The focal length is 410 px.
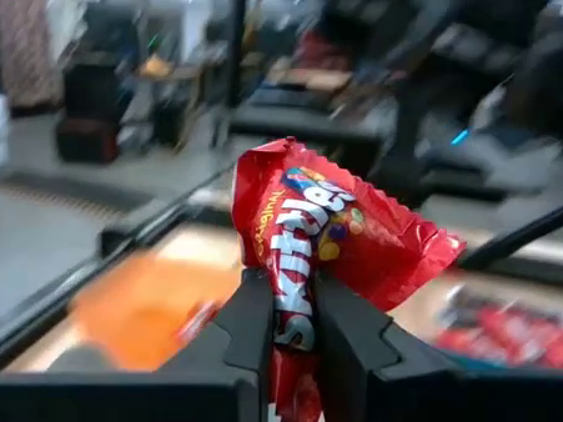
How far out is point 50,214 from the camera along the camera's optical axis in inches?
109.91

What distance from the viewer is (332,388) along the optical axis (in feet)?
0.266

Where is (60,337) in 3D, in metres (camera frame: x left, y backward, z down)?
(0.241, -0.419, 0.138)

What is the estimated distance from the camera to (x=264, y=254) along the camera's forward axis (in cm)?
10.4

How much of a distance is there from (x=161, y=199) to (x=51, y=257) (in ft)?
3.774

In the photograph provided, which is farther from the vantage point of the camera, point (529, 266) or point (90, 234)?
point (90, 234)

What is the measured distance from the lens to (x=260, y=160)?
0.116 metres

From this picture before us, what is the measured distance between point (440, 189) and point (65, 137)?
3.786 meters

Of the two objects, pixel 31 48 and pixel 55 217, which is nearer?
pixel 55 217

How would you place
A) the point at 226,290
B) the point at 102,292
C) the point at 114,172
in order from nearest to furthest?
1. the point at 102,292
2. the point at 226,290
3. the point at 114,172

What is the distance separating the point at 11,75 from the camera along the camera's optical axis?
4408mm

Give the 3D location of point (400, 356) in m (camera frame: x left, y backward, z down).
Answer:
(-0.018, -0.063, 0.022)

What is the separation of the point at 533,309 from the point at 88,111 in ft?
13.899

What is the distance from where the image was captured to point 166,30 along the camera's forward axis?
454.8cm

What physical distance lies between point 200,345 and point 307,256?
43mm

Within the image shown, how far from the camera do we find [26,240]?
238.4cm

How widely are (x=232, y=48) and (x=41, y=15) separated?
471.6 centimetres

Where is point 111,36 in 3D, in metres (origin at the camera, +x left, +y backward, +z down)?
(1.885, -4.356, -1.931)

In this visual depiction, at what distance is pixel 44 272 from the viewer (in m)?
2.081

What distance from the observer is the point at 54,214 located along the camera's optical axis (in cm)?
279.9

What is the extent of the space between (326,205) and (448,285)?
0.563 m

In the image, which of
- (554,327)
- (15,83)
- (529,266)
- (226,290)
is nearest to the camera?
(226,290)

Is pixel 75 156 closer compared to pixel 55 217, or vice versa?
pixel 55 217
